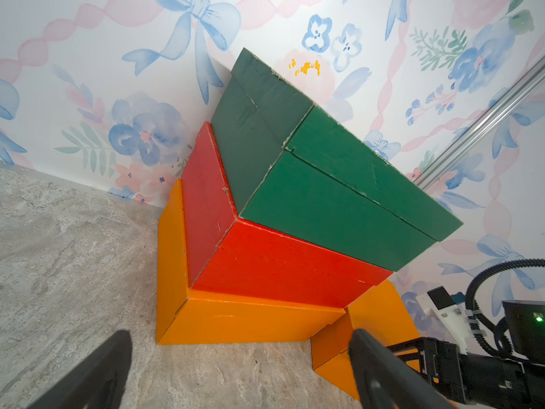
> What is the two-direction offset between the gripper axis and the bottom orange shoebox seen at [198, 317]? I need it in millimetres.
61 left / 176 down
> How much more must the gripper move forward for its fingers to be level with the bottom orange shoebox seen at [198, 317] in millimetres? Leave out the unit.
153
